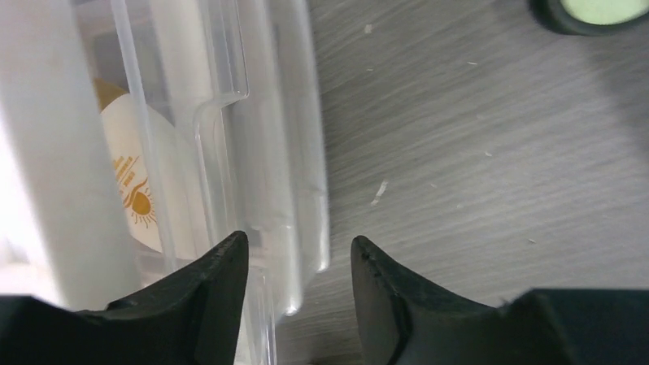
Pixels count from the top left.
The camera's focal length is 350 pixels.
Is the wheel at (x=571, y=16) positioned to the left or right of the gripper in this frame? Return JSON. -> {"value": "right"}
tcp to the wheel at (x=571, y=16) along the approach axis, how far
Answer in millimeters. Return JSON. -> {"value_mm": 97}
